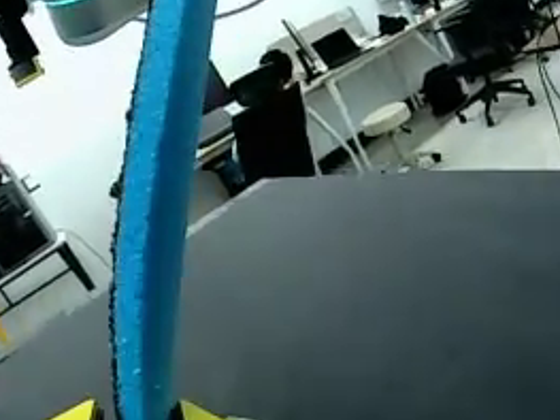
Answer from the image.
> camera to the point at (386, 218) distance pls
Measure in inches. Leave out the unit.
20.3
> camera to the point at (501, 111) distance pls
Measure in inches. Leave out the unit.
116.0
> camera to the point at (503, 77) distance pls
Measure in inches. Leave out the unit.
137.4
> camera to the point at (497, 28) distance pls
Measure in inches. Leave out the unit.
116.3
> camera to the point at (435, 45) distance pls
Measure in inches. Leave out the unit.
149.5
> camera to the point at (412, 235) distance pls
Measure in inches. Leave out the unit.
17.6
